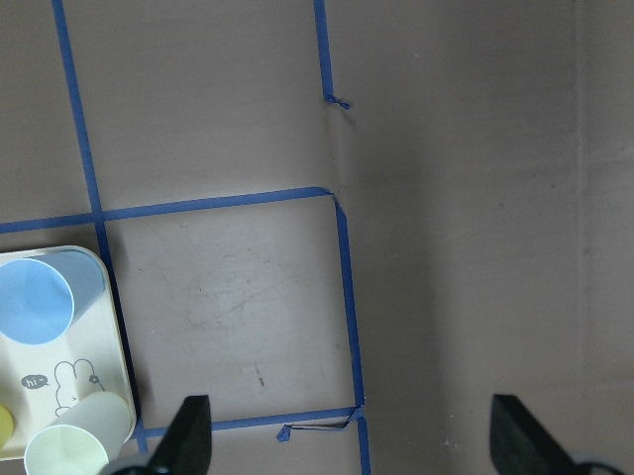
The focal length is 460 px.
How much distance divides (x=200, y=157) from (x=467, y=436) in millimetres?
408

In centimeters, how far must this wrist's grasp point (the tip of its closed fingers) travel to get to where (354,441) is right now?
37.9

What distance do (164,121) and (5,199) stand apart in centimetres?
17.9

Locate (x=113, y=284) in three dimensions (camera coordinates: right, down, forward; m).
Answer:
(-0.210, 0.046, 0.469)

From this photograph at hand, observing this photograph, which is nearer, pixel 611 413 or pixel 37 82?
pixel 37 82

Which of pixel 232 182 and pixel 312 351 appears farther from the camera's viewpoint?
pixel 312 351

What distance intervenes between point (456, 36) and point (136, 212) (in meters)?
0.351

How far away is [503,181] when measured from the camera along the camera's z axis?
0.454 meters

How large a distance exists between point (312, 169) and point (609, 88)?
0.971 ft

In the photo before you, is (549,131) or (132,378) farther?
(132,378)

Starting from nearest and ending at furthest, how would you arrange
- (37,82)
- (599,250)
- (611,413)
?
(37,82), (599,250), (611,413)

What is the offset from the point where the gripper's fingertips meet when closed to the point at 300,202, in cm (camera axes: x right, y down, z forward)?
(-3.1, -9.4, 29.5)

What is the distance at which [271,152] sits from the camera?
447mm

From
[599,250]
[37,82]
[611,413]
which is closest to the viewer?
[37,82]

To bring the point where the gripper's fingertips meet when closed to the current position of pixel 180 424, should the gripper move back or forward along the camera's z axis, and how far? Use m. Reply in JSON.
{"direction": "back", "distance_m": 0.035}

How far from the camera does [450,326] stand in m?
0.479

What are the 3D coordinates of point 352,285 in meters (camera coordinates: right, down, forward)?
(0.033, 0.047, 0.471)

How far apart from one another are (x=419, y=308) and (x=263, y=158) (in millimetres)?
220

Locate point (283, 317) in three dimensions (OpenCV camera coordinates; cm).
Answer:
(-3.7, 8.0, 47.6)

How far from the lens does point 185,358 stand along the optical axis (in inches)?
19.01

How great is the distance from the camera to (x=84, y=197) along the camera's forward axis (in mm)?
453

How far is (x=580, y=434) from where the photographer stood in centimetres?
50.3

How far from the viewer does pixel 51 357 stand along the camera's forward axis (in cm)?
48.2

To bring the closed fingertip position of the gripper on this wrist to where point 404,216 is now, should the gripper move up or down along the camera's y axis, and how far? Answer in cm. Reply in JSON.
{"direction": "up", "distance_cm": 8.1}

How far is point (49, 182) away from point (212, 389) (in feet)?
0.874

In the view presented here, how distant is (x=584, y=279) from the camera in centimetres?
47.3

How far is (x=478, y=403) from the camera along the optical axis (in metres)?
0.495
